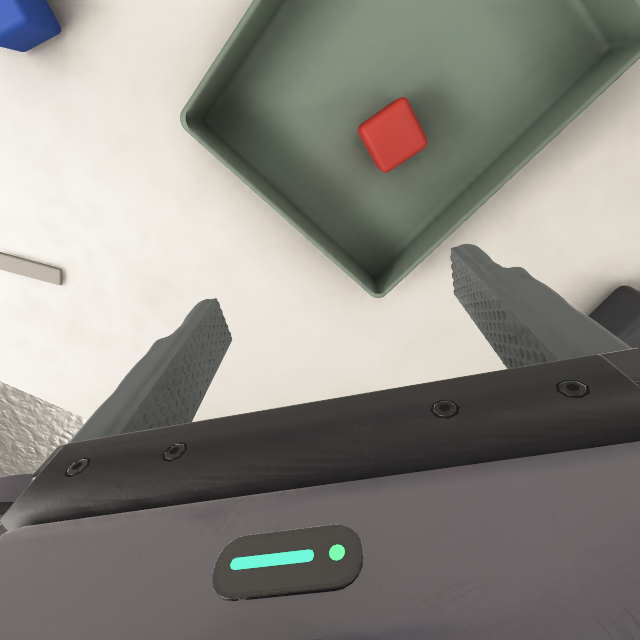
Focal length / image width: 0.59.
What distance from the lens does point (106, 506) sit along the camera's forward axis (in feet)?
0.214

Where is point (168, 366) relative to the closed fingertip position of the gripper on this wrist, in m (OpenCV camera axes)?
(-0.059, 0.027, -0.052)

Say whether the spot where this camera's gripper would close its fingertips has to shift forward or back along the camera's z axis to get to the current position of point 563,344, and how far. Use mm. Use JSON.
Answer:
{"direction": "back", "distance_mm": 93}

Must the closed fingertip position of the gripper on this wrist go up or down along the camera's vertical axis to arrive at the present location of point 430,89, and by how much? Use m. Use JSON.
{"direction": "up", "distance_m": 0.145}

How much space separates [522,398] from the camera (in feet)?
0.212

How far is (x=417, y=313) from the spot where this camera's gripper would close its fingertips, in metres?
0.175

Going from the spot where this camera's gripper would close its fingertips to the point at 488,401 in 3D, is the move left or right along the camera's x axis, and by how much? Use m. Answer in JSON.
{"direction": "right", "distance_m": 0.022}

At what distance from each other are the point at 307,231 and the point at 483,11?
17.4 centimetres

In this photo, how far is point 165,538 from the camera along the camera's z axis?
5.6 centimetres

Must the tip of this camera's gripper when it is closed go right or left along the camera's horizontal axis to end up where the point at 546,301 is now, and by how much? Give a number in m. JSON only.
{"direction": "right", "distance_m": 0.058}

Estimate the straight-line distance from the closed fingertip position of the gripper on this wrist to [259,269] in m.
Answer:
0.157

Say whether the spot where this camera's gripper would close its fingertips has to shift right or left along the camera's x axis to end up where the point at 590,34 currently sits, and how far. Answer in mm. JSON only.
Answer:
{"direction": "right", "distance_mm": 165}

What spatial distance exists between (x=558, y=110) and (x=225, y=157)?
216mm

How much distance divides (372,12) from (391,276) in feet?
0.555

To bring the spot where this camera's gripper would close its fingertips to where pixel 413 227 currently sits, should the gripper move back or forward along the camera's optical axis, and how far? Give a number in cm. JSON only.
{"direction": "forward", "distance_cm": 11.8}

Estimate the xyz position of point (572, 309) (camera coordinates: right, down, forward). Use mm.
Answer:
(68, -3, 105)

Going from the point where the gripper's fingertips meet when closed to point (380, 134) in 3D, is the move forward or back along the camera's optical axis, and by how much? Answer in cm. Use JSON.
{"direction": "forward", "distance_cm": 5.9}

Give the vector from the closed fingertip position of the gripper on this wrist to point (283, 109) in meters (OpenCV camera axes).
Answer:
(-0.032, -0.135, 0.085)

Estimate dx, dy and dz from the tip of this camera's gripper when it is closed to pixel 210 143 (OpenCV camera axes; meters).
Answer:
(-0.077, -0.101, 0.062)

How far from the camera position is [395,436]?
0.209 ft
